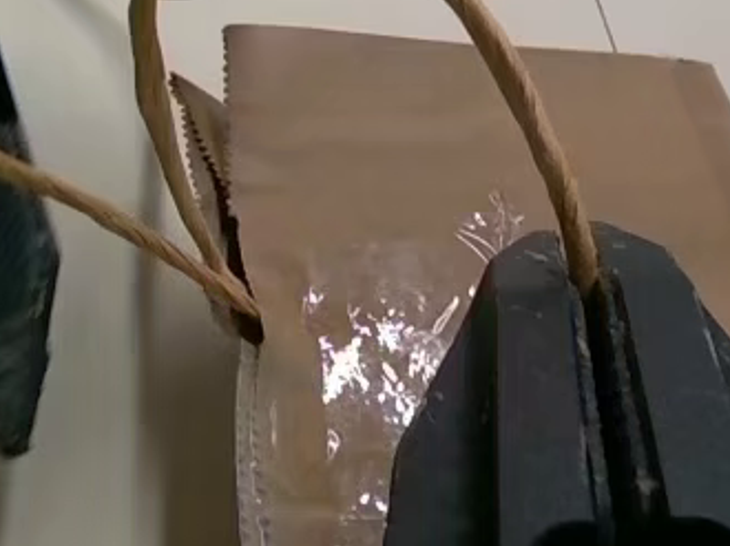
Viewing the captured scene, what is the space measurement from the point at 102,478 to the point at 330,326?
0.074 metres

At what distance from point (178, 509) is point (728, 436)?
153 mm

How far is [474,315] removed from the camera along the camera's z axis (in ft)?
0.257

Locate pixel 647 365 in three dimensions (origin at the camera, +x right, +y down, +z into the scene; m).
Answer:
(0.022, 0.007, 0.068)

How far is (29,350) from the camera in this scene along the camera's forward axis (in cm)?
13.9

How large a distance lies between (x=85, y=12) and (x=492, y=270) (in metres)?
0.220

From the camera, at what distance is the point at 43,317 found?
14.3cm

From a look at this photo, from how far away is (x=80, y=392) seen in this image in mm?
199

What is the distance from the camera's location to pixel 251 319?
15.3cm

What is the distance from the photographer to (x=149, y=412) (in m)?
0.205

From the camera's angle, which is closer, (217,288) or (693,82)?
(217,288)

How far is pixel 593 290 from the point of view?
7.9 centimetres

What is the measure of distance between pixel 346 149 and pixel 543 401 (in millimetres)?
105

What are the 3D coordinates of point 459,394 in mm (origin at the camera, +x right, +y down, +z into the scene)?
(8, 10, 71)

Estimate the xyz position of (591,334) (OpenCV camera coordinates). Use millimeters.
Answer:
(20, 5, 76)

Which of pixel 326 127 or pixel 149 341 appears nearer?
pixel 326 127

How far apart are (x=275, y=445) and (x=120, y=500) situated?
0.227ft

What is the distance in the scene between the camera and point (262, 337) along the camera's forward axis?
0.493ft

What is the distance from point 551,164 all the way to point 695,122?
14.3cm

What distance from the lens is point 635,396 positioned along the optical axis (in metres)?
0.067
